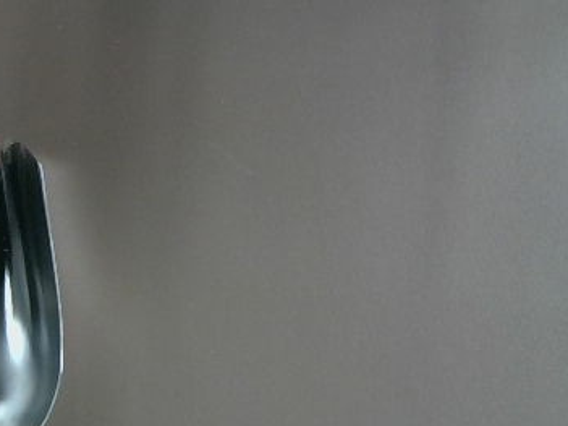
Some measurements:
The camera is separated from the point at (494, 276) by 345 mm.
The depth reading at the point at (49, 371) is 299 mm.
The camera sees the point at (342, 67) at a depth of 338 mm.
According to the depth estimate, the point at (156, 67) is 331 mm from the camera.
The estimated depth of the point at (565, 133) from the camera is 346 mm.
